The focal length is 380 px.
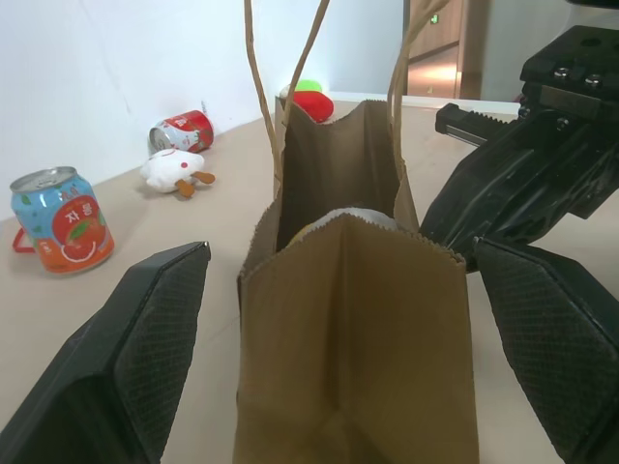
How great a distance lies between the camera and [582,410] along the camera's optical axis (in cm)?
6.4

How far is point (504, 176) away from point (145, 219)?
414 mm

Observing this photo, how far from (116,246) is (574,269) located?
0.416m

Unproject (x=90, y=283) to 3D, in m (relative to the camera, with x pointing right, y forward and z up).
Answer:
(-0.201, 0.350, -0.047)

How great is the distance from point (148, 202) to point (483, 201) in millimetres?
457

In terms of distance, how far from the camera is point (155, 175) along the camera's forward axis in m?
0.487

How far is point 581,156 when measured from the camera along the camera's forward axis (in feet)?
0.432

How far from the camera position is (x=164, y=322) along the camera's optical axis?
0.072 m

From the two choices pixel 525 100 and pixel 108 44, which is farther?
pixel 108 44

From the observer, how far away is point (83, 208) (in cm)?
35.3

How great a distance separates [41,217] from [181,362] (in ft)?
1.097

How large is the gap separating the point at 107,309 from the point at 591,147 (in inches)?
6.13

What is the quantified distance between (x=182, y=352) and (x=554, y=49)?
157mm

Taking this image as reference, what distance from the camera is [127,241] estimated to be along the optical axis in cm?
41.0

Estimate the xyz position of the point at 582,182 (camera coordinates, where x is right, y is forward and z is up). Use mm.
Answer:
(95, 132, 18)

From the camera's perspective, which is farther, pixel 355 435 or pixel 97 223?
pixel 97 223

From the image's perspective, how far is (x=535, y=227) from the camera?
0.128m

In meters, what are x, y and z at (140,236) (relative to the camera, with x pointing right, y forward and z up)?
(-0.184, 0.418, -0.004)

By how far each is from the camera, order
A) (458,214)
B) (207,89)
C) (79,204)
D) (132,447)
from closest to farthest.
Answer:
(132,447)
(458,214)
(79,204)
(207,89)

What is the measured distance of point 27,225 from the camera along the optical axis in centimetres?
34.1

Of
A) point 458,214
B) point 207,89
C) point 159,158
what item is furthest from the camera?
point 207,89

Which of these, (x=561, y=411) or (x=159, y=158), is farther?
(x=159, y=158)

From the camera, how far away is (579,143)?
13.3cm
